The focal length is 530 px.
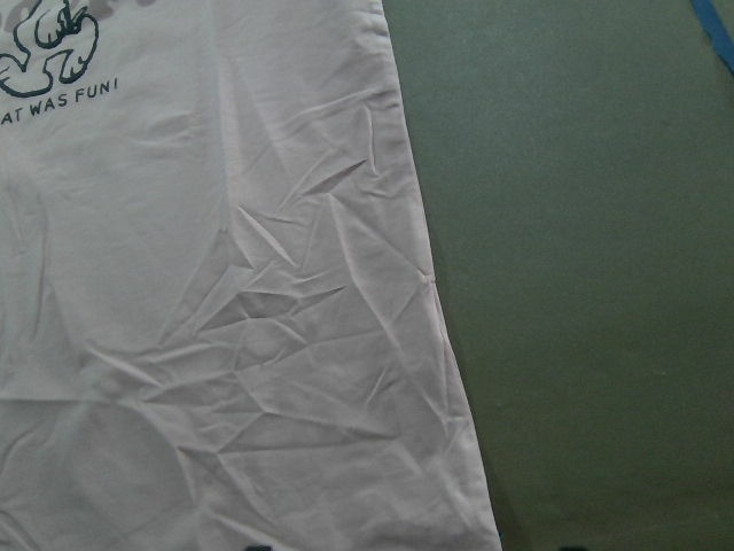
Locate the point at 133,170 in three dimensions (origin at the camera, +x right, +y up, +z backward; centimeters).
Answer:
(-14.8, 6.5, -33.4)

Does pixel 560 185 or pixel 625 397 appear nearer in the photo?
pixel 625 397

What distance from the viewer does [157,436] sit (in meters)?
0.281

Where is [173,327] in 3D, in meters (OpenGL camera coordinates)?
(-0.109, -0.030, -0.298)

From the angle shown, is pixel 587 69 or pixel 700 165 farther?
pixel 587 69

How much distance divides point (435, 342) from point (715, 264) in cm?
13.6

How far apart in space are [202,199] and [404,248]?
127 millimetres

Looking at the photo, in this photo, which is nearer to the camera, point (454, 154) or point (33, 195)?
point (454, 154)

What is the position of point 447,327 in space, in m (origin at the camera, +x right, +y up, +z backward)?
(0.040, -0.027, -0.268)

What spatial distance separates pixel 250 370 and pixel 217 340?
1.04 inches

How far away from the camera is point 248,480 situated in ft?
0.872

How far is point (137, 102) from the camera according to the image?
0.349m

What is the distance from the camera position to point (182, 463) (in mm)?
275

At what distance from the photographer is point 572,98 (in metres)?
0.287

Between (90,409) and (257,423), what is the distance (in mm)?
99

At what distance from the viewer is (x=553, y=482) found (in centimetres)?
23.8

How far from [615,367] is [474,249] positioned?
8.7 centimetres

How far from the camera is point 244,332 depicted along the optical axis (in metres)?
0.288

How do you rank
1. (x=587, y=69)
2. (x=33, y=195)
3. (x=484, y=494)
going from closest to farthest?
1. (x=484, y=494)
2. (x=587, y=69)
3. (x=33, y=195)

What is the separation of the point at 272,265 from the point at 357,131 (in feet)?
0.302

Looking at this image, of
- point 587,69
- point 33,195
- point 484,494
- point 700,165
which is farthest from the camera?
point 33,195

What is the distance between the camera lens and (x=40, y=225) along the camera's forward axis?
1.107ft

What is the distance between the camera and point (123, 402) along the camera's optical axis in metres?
0.291
